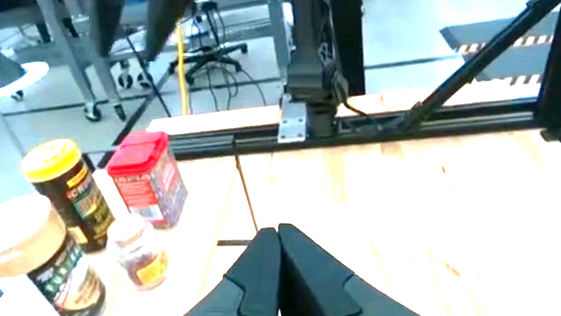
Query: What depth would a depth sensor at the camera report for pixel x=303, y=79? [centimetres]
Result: 63.0 centimeters
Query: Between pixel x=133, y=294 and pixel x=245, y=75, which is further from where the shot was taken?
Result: pixel x=245, y=75
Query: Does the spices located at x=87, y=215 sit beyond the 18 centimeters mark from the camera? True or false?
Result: true
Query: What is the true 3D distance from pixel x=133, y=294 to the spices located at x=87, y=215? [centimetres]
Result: 8.9 centimeters
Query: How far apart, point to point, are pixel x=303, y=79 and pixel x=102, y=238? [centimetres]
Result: 39.4 centimeters
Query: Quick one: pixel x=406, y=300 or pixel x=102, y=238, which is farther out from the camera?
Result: pixel x=406, y=300
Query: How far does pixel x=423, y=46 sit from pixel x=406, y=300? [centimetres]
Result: 269.1 centimeters
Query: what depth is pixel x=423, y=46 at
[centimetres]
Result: 282.7 centimeters
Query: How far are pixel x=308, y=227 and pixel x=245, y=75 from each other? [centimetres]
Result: 247.4 centimeters
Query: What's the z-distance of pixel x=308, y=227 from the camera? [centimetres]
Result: 56.2 centimeters
